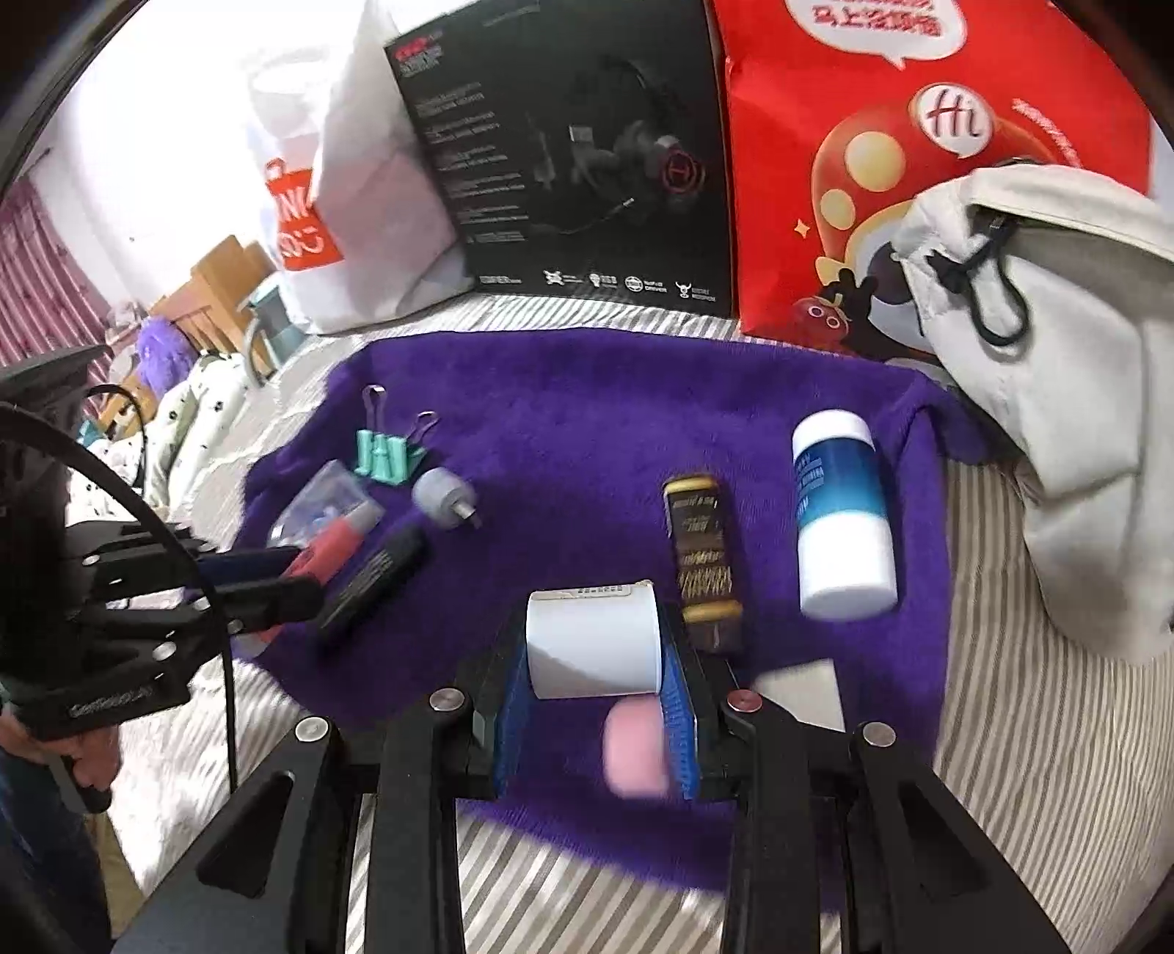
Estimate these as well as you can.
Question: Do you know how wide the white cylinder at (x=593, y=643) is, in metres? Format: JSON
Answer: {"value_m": 0.031}

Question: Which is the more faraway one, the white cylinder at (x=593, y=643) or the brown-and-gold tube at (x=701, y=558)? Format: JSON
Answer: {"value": "brown-and-gold tube"}

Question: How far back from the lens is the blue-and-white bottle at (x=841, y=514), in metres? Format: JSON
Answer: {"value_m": 0.135}

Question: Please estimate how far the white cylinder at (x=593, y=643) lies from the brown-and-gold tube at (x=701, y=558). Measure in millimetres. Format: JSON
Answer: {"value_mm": 77}

